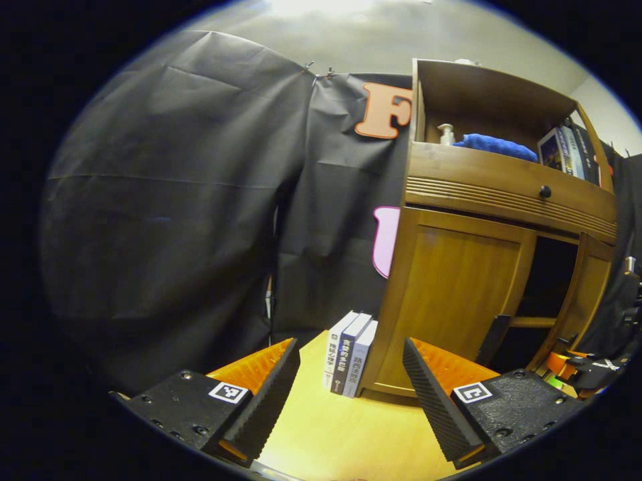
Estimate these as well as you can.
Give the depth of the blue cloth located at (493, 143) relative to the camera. That's 28.6 cm.
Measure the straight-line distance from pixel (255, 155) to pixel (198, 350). roughly 69.6 cm
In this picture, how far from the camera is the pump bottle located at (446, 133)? It's about 51.0 cm away.
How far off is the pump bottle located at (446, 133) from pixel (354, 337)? ~70.8 cm
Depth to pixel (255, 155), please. 59.2 cm.
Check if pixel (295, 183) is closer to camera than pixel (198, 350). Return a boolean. false
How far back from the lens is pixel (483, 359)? Depth: 27.8 cm.
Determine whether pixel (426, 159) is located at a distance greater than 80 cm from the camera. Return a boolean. false
